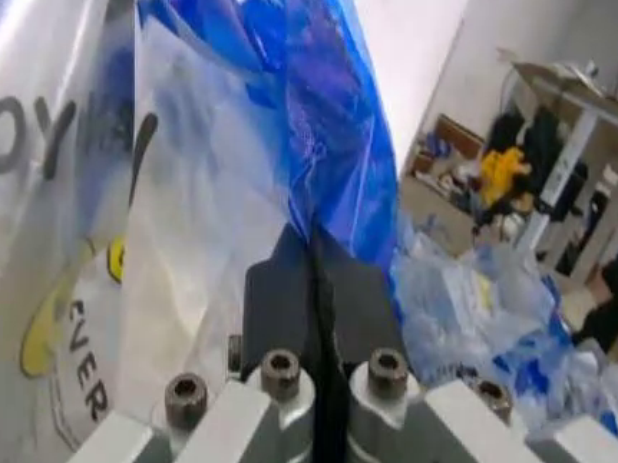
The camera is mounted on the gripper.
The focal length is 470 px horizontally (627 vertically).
[request] How far from the camera would you say point column 339, row 436 is? [inches]
[reply] 3.7
[request] Any idea how far point column 390, row 86 is from point column 65, row 245? [inches]
[reply] 16.7
[request] Point column 306, row 333 or point column 390, row 86, which one's closer?
[reply] point column 306, row 333
[request] What depth would a depth sensor at the camera report for point column 290, row 341? [inches]
[reply] 3.9
